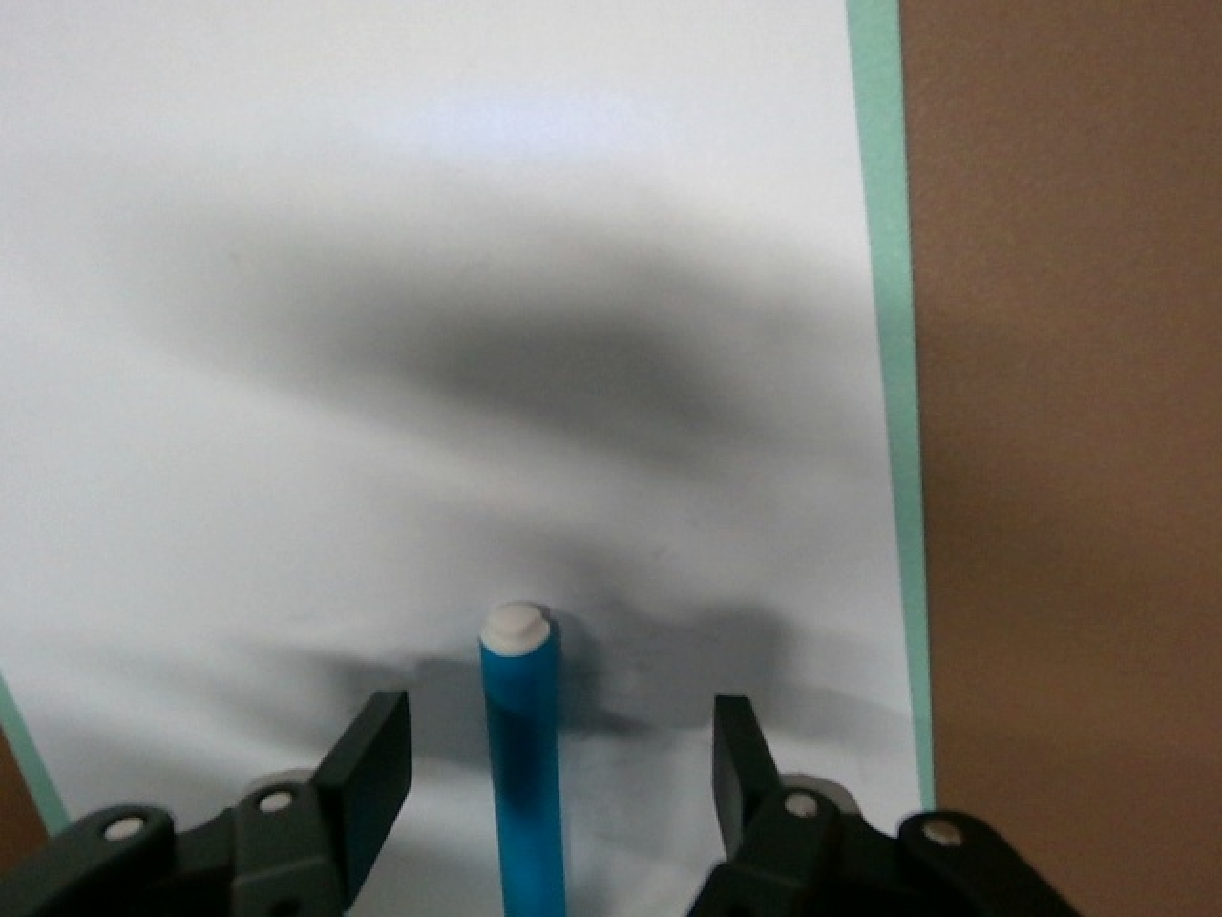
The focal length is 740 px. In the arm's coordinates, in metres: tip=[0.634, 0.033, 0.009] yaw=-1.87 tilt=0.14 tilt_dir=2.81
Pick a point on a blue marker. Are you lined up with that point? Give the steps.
Blue marker: at (520, 654)
Going straight down, the gripper lands at: (569, 703)
Gap right in the image ~ -0.009 m
Gap up in the image ~ 0.019 m
Image right, in the arm's axes = (cos(yaw), sin(yaw)) = (cos(-1.87), sin(-1.87)) = (-0.295, -0.956)
Image up, in the arm's axes = (-sin(yaw), cos(yaw)) = (0.956, -0.295)
Move = gap right * image right + gap up * image up = -0.009 * (-0.295, -0.956) + 0.019 * (0.956, -0.295) = (0.021, 0.003) m
Target = tip + move = (0.634, 0.033) + (0.021, 0.003) = (0.655, 0.036) m
Distance to move = sqrt(0.021**2 + 0.003**2) = 0.021 m
Lined up (within 0.02 m)? 0.021 >= 0.02, so no
